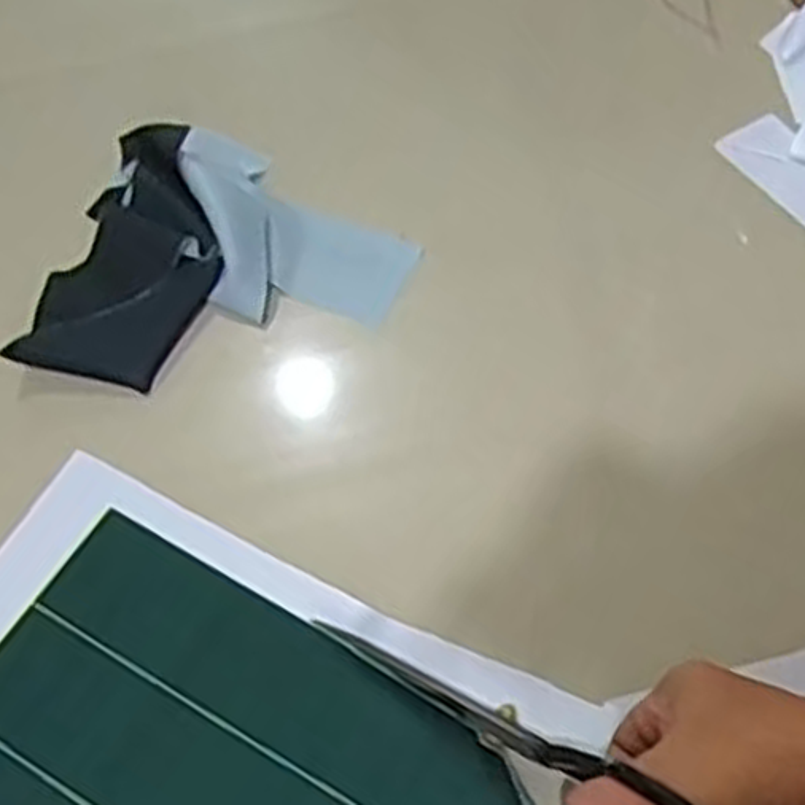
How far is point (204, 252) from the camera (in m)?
0.637
